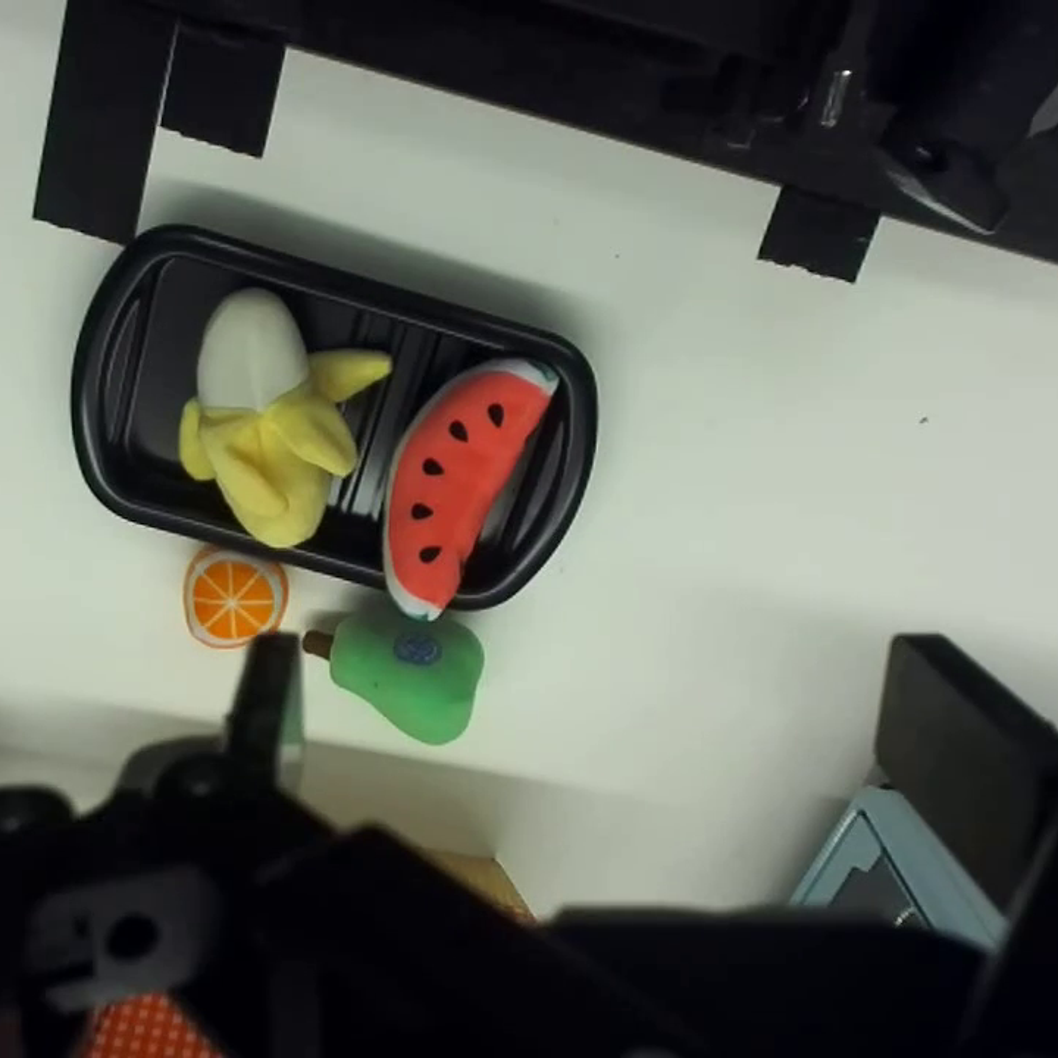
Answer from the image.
### With x counting up from the image's left edge, would assigning the toy's x to the melon by mistake give an x that is too large or too small? Return JSON.
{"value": "too small"}

### To put the toy on the opposite side of the melon in the camera's view, should it be moved right or left? Return JSON.
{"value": "right"}

